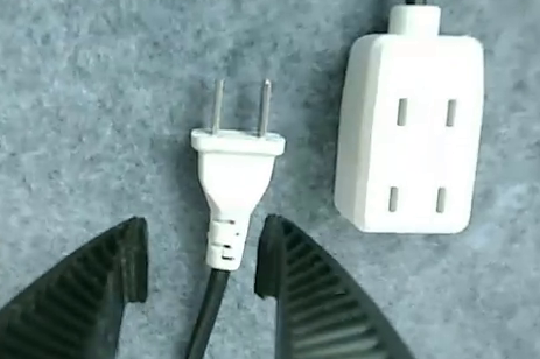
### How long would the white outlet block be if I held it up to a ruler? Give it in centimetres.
Maybe 6.0 cm.

